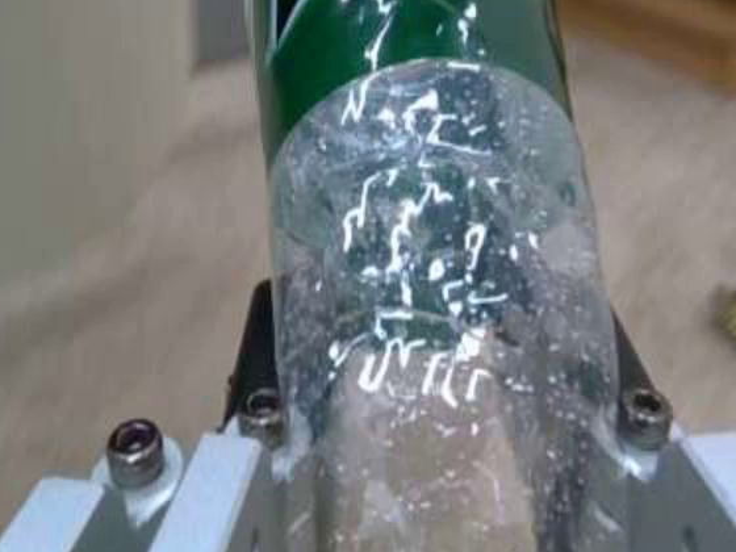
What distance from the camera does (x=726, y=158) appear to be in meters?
0.734

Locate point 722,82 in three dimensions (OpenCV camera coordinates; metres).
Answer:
(0.473, -0.195, 0.860)

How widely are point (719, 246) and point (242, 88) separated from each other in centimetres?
55.2

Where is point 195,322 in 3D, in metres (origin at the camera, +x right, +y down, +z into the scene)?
(-0.133, 0.027, 0.490)

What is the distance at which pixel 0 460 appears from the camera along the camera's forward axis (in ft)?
1.288

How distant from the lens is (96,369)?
0.451m

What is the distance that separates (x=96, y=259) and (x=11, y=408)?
14.0 cm

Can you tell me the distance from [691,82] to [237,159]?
63.4 cm

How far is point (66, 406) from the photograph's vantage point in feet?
1.394

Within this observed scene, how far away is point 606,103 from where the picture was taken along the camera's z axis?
825 millimetres

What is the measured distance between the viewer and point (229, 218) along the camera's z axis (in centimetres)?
59.6

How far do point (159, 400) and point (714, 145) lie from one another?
0.666 m

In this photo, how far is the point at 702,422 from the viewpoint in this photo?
0.445m

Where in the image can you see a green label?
(421, 15)

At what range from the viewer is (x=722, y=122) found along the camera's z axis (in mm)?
804
